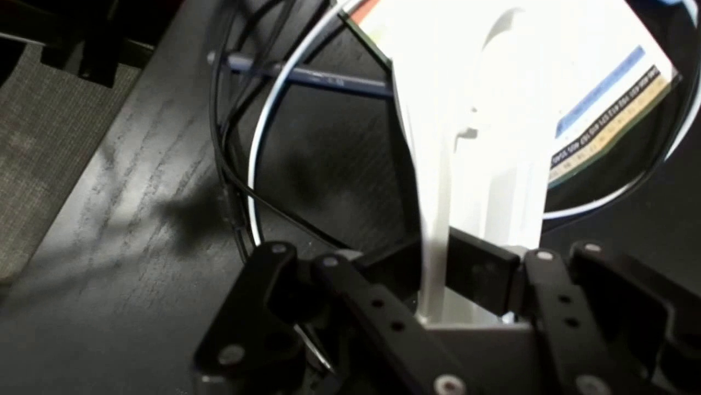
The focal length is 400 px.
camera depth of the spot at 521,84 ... 5.6 inches
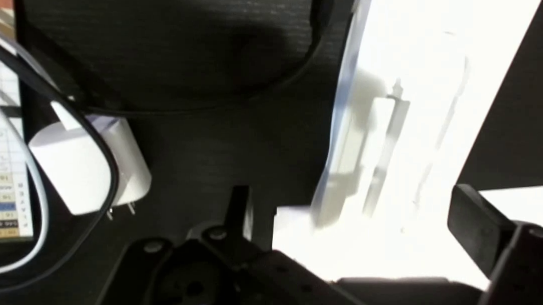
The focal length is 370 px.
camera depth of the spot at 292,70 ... 7.9 inches
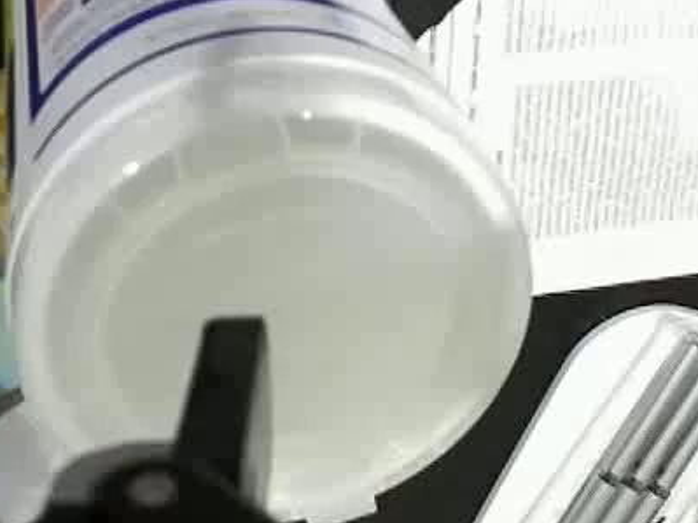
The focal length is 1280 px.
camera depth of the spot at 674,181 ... 20.3 inches
